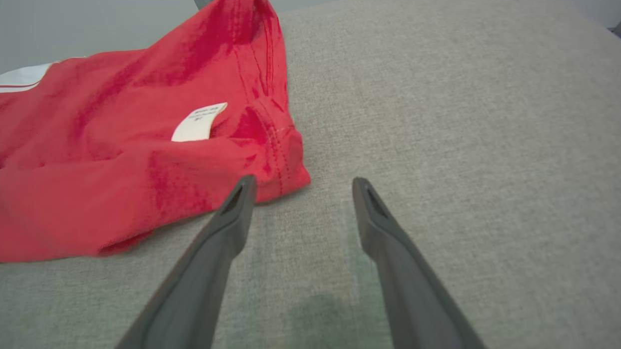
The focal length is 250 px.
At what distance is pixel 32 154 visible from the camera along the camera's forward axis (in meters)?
0.176

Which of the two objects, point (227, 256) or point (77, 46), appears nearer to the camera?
point (227, 256)

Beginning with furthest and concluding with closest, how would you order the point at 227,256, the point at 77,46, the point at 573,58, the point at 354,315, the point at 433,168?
1. the point at 77,46
2. the point at 573,58
3. the point at 433,168
4. the point at 354,315
5. the point at 227,256

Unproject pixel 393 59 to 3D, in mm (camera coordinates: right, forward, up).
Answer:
(66, 193, 92)

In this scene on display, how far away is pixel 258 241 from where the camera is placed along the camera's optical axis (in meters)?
0.132

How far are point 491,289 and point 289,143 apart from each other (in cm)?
11.6

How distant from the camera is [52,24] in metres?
0.470

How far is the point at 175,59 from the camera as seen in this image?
8.09 inches

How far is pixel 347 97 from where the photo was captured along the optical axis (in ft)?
0.583

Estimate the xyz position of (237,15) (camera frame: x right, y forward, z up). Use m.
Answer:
(-0.067, 0.217, 0.145)

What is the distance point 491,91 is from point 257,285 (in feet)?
0.633

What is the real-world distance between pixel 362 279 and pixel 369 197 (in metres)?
0.047

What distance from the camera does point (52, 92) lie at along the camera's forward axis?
0.214 meters

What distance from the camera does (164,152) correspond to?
12.4 cm

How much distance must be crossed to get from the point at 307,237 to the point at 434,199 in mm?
71

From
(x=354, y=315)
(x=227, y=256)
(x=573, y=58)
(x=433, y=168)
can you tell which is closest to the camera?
(x=227, y=256)

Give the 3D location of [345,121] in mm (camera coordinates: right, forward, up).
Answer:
(24, 166, 36)

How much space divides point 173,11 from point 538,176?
2.116ft

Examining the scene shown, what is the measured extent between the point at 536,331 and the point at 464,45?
19.6 cm

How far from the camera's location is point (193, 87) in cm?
20.4

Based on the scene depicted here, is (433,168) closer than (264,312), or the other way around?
(264,312)

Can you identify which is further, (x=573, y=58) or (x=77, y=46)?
(x=77, y=46)

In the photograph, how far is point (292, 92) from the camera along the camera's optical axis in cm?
18.8
